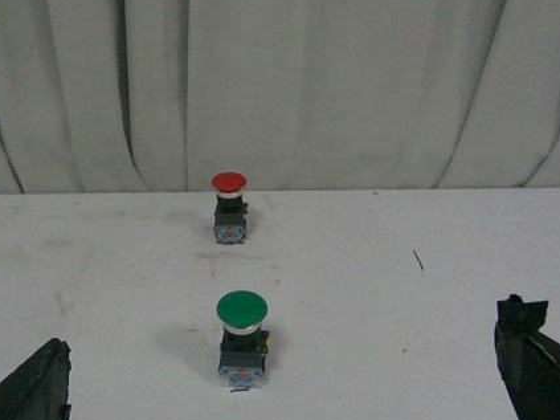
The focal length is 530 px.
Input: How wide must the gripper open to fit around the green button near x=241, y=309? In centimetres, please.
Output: 3.7 centimetres or so.
